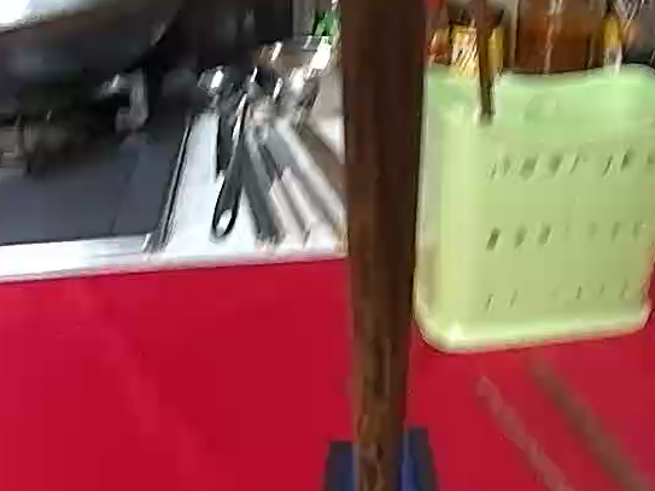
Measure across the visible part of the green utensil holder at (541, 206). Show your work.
Actual size ≈ 15.6 cm
Opposite edges: (547, 76), (547, 340)
Size in the image = 340 - 76 = 264 px
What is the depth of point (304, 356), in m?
0.406
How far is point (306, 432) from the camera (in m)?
0.355
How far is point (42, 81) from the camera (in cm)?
53.5
